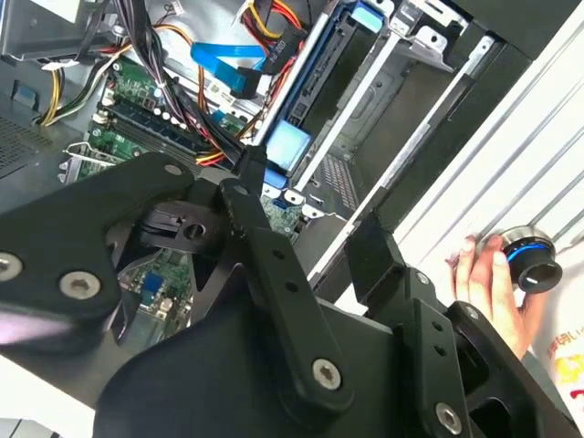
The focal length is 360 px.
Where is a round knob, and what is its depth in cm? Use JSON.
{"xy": [529, 255], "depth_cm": 39.6}
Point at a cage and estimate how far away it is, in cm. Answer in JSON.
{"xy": [318, 80], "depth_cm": 21.0}
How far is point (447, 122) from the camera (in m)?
0.198
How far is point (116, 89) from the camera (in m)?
0.345
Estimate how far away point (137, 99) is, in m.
0.349
